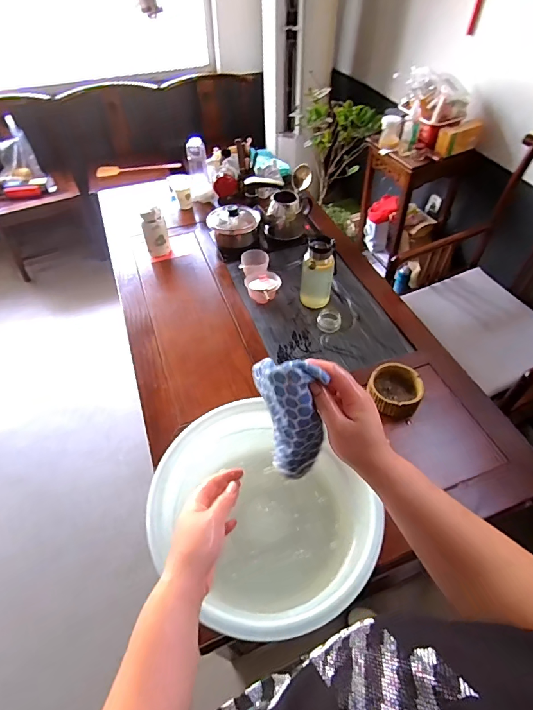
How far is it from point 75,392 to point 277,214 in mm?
1187

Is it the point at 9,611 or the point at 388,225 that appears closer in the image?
the point at 9,611

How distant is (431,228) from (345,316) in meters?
1.043

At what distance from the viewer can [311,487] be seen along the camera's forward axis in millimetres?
728

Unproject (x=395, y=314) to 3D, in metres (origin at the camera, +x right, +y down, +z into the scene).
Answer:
(0.356, -0.110, 1.078)

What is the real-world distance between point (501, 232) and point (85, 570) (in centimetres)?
189.2

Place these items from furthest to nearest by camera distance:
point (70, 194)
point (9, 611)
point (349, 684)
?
point (70, 194) > point (9, 611) > point (349, 684)

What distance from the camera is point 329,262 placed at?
103.6 cm

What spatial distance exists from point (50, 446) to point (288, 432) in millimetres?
1332

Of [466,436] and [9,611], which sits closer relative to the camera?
[466,436]

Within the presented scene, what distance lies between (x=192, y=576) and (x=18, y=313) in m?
2.148

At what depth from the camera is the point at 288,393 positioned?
43.0 centimetres

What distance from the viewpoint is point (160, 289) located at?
1.179 metres

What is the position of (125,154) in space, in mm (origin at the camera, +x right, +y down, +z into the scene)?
(-784, -1117, 2182)

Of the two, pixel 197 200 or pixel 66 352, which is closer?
pixel 197 200

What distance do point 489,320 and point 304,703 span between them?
1.434 metres

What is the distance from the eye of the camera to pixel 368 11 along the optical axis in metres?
1.817

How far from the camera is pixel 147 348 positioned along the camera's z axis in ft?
3.341

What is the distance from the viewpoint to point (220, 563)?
609 millimetres

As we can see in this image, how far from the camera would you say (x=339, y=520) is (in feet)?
2.286

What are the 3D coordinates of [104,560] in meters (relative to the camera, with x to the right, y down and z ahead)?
(-0.581, 0.738, 1.406)

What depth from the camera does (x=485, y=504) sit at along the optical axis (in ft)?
2.555

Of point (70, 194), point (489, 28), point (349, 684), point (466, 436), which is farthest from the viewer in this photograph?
point (70, 194)
